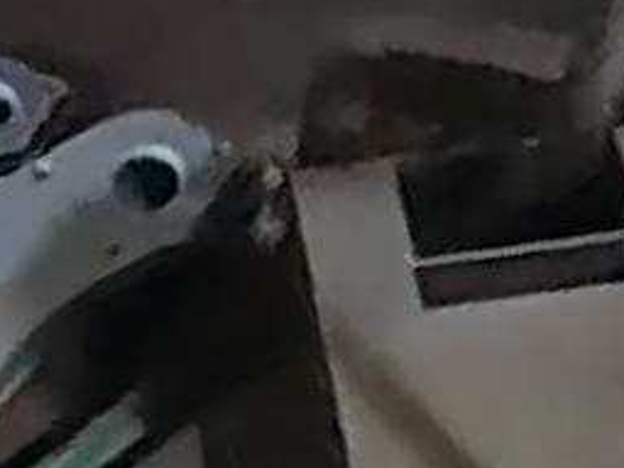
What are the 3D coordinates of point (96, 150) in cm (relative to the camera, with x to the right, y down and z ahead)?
(-7.9, -3.1, 65.0)

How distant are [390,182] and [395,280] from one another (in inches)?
1.28

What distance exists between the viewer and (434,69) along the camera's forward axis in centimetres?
57.9

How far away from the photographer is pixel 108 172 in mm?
645

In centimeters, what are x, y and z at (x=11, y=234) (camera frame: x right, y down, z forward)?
(-10.8, 0.0, 63.6)

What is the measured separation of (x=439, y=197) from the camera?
57.1 cm

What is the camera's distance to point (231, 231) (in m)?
0.67

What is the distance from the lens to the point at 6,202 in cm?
64.3

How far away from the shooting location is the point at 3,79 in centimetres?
73.0

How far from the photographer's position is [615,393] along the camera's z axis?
538mm

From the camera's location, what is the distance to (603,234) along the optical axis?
56.4cm

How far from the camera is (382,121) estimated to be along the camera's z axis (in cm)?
57.0

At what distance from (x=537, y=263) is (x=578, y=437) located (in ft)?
0.19

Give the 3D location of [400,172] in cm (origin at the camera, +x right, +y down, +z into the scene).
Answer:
(2.8, -2.0, 56.9)
